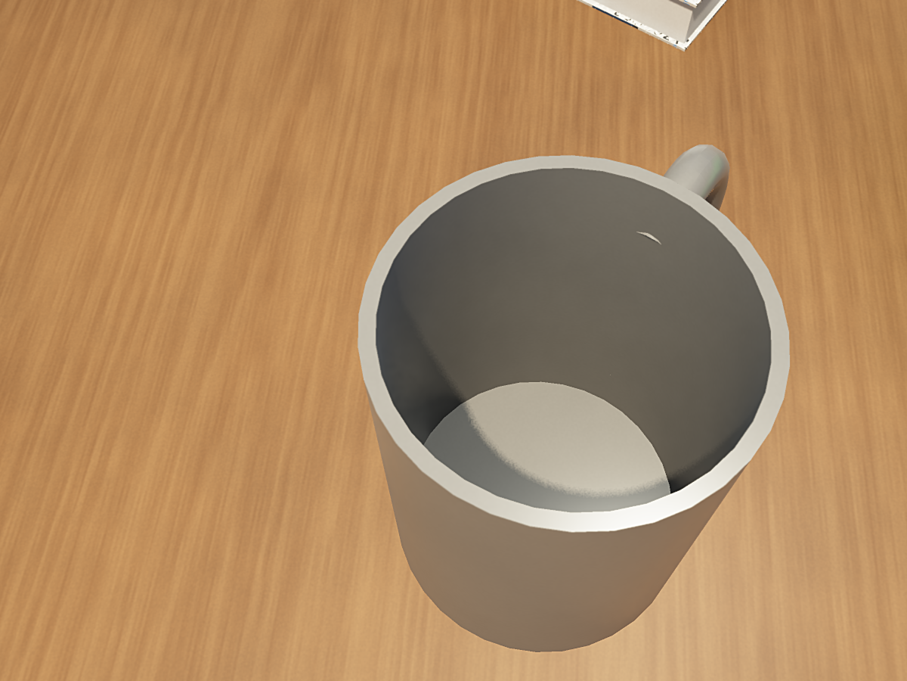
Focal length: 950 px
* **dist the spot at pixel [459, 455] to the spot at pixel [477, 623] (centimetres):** 5
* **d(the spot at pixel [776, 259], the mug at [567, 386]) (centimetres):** 8
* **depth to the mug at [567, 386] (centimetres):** 26
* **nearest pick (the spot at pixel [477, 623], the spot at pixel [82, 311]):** spot at pixel [477, 623]
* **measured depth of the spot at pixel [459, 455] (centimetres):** 25
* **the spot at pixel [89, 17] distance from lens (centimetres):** 33
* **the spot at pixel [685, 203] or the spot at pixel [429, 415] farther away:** spot at pixel [429, 415]
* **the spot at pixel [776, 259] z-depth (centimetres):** 28
